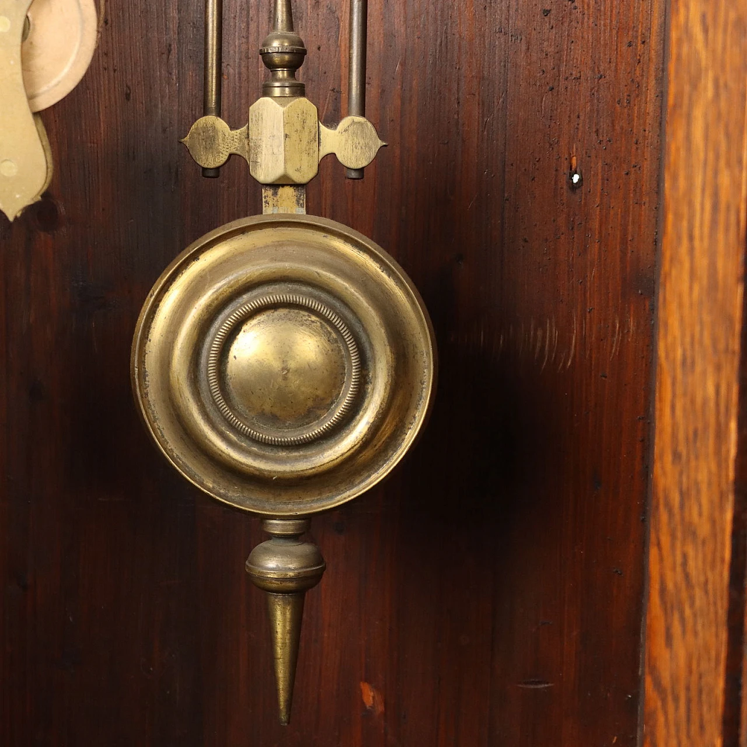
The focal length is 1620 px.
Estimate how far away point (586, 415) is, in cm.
48.1
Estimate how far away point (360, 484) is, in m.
0.424
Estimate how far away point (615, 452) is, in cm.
48.1
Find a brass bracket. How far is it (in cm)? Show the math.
Position in the image: (282, 141)
Edges: (181, 141), (386, 144)
Apparent size = √((386 - 181)² + (144 - 141)²) = 205 px
Actual size ≈ 5.5 cm
Depth = focal length × actual size / apparent size = 1620 × 5.5 / 205 = 43.5 cm
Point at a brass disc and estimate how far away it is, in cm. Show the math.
Position in the image: (285, 363)
Edges: (132, 354), (435, 374)
Apparent size = √((435 - 132)² + (374 - 354)²) = 304 px
Actual size ≈ 7.9 cm
Depth = focal length × actual size / apparent size = 1620 × 7.9 / 304 = 42.1 cm
